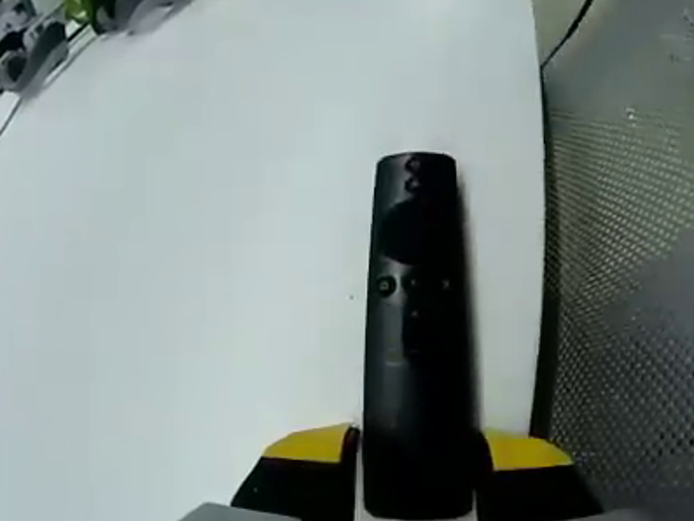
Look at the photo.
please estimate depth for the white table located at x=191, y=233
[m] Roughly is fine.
approximately 0.18 m
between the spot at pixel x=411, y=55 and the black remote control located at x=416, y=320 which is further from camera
the spot at pixel x=411, y=55
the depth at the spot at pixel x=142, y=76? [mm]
approximately 292 mm
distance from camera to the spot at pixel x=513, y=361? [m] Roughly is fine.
approximately 0.13 m
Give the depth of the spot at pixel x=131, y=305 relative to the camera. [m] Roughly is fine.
approximately 0.17 m
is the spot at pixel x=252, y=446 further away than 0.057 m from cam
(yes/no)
yes
